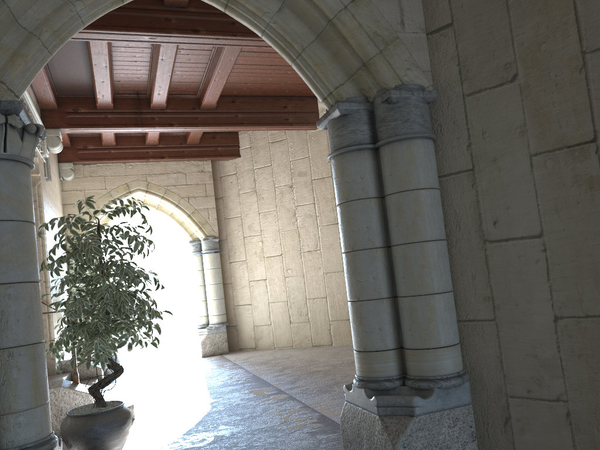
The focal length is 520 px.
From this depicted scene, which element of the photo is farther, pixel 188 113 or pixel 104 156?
pixel 104 156

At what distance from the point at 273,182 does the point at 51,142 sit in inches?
121

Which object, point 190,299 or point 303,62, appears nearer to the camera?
point 303,62

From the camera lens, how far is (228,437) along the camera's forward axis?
131 inches

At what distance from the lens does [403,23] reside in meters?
2.37

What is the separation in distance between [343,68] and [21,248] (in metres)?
1.57

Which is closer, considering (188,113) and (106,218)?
(188,113)

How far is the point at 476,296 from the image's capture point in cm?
235

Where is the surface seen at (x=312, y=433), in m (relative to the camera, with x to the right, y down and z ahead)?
(0.08, 1.14, 3.22)

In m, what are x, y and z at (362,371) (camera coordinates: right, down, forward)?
(0.29, 0.56, 2.39)

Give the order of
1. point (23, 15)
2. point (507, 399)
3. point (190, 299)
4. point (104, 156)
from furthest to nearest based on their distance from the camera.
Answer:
point (190, 299)
point (104, 156)
point (507, 399)
point (23, 15)

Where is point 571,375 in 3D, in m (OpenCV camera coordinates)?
(1.09, 0.51, 2.09)

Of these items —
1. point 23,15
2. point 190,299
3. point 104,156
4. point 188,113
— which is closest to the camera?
point 23,15

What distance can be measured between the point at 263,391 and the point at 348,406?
2.25 meters

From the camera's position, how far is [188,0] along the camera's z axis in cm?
393

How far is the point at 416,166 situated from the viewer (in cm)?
229

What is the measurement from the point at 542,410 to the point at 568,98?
128 centimetres

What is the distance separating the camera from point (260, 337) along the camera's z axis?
25.5 ft

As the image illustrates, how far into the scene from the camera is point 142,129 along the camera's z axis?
20.1ft

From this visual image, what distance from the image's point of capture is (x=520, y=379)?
2230 millimetres

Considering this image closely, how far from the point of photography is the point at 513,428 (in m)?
2.26

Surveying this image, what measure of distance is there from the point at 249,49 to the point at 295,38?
312cm

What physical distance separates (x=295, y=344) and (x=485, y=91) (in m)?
5.71
